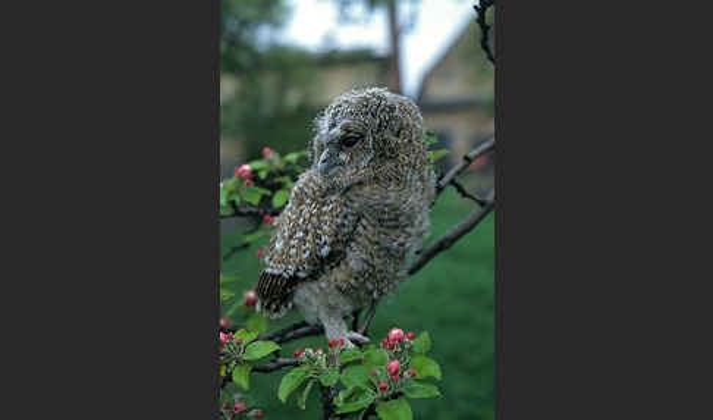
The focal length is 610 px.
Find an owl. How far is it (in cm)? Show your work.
Position in the image: (352, 212)
Edges: (308, 320), (396, 94)
Span in the image = √((396 - 308)² + (320 - 94)²) = 243 px
Actual span ≈ 24.0 cm
Depth = focal length · actual span / span in the image = 610 · 24.0 / 243 = 60.2 cm
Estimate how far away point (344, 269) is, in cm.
61.3
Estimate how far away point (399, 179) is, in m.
0.595
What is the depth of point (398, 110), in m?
0.581
